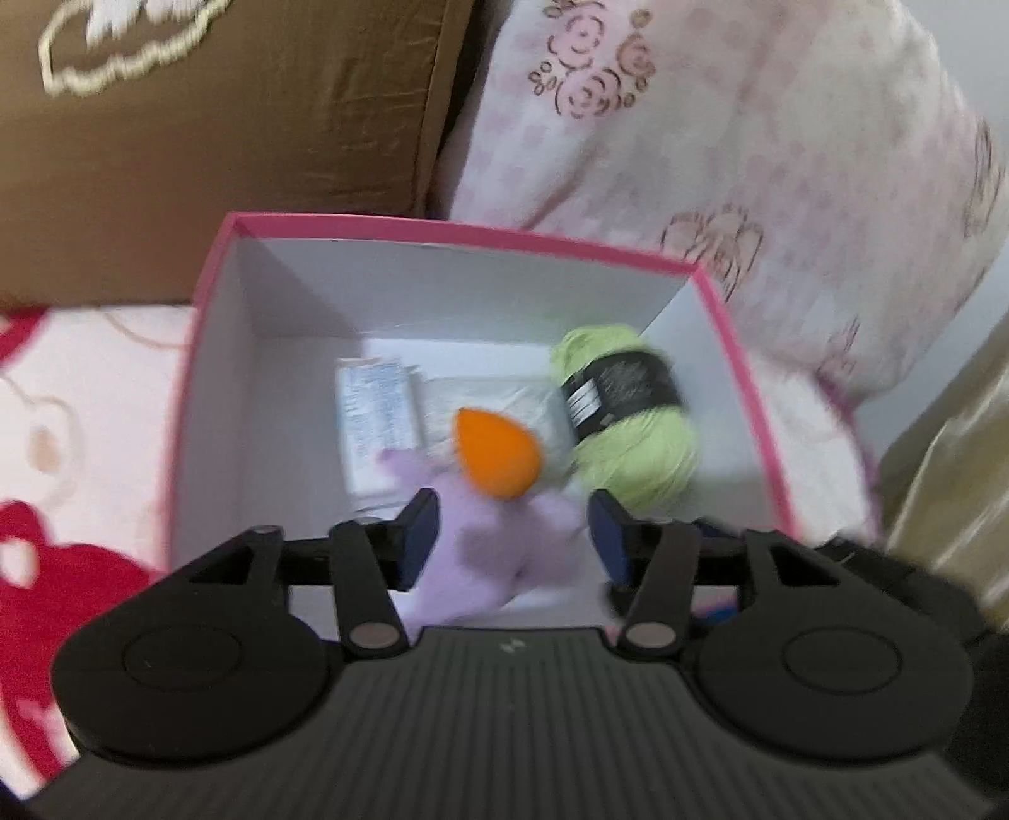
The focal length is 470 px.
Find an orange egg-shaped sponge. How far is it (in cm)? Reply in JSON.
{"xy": [499, 458], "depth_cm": 23.5}
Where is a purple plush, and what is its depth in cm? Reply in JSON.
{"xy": [486, 556], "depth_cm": 23.5}
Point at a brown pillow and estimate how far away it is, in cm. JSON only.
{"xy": [221, 127], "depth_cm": 18.6}
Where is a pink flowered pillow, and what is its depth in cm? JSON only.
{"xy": [726, 158], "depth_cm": 26.7}
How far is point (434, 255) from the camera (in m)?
0.253
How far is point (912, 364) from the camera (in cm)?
43.6
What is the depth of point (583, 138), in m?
0.246
